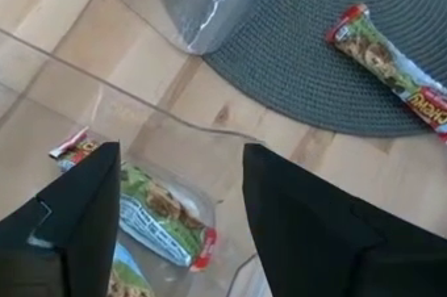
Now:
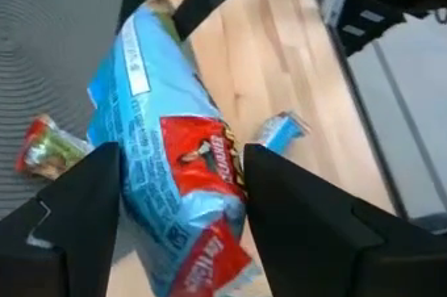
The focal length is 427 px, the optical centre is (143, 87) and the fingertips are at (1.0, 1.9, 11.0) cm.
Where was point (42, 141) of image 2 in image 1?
[354, 23]
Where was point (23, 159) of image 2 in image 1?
[333, 33]
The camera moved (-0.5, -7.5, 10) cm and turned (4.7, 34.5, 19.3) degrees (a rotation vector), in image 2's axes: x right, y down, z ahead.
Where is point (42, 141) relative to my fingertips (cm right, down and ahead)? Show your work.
Match in image 1: (354, 23)
Lens distortion: small
Without the rotation = (354, 23) rotated by (-4.7, -34.5, -19.3) degrees = (61, 44)
Disparity in y = 44 - 141 = -97 px
Pixels from centre = 44 - 87 = -43 px
Depth = (focal length * move down - pixels from centre * move ahead) / disparity = (427 * (-7.5) - (-43) * 10) / (-97) = (-3202.5 - (-430)) / (-97) = -2772.5 / (-97) = 28.6 cm
Right of the camera = (x - centre x) * depth / focal length = (42 - 143) * 28.6 / 427 = -6.8 cm
Down from the camera = (y - centre y) * depth / focal length = (141 - 87) * 28.6 / 427 = 3.6 cm
Offset = (right, down, depth) - fingertips = (-6.8, 3.6, 28.6) - (1.0, 1.9, 11.0) = (-7.8, 1.7, 17.6) cm
Between the fingers? no
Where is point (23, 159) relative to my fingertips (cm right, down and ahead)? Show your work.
Match in image 1: (333, 33)
Lens distortion: small
Without the rotation = (333, 33) rotated by (-4.7, -34.5, -19.3) degrees = (47, 58)
Disparity in y = 58 - 159 = -101 px
Pixels from centre = 58 - 87 = -29 px
Depth = (focal length * move down - pixels from centre * move ahead) / disparity = (427 * (-7.5) - (-29) * 10) / (-101) = (-3202.5 - (-290)) / (-101) = -2912.5 / (-101) = 28.8 cm
Right of the camera = (x - centre x) * depth / focal length = (23 - 143) * 28.8 / 427 = -8.1 cm
Down from the camera = (y - centre y) * depth / focal length = (159 - 87) * 28.8 / 427 = 4.9 cm
Offset = (right, down, depth) - fingertips = (-8.1, 4.9, 28.8) - (1.0, 1.9, 11.0) = (-9.1, 3.0, 17.8) cm
Between the fingers? no
